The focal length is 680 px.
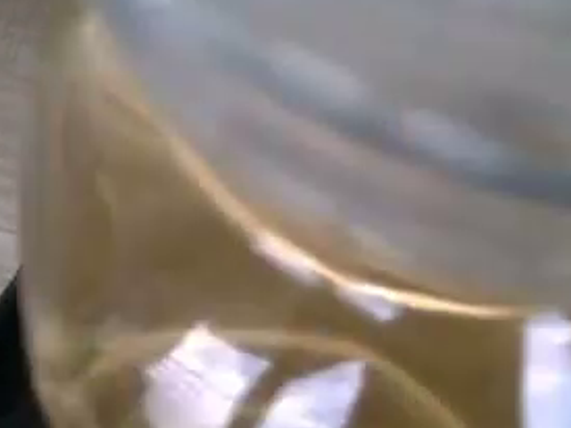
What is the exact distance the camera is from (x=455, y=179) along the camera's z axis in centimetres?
20.4

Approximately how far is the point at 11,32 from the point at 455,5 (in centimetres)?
14.5

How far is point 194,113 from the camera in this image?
0.660ft

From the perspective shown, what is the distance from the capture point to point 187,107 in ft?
0.66

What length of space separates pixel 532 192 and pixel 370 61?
6.4 cm

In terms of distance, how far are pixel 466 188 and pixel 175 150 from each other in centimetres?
8.6

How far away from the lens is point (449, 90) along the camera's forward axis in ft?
0.72

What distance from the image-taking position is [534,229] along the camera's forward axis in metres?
0.20

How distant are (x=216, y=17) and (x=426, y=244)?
0.321ft

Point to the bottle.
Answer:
(416, 287)

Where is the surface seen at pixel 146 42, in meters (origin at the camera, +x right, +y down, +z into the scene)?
(-0.043, -0.053, 0.209)

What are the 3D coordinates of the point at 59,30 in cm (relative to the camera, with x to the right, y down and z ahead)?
(-6.9, -5.6, 20.6)

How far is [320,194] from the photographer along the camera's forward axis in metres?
0.19

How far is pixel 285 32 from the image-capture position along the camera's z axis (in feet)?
0.72

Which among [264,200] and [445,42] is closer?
[264,200]

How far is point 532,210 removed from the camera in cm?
20.4
